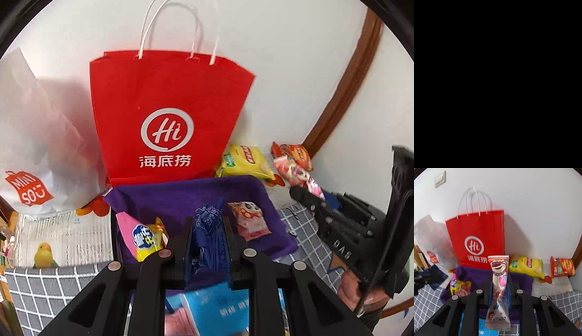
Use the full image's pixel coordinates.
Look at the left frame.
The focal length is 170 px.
Seen from the camera, the dark blue snack packet at [206, 234] lies at a depth of 11.0 cm.
The camera sees the purple fabric bin at [182, 192] at a depth of 34.4 cm.
The distance between the camera and the blue box at [217, 310] comes out to 15.8 cm.
Of point [207, 147] and the red paper bag at [166, 114], the one nearer the lens is the red paper bag at [166, 114].
From the lens, point [248, 254] is about 7.1 cm away.
The z-distance from the camera to the pink cartoon pack at [249, 220] is 29.6 cm.
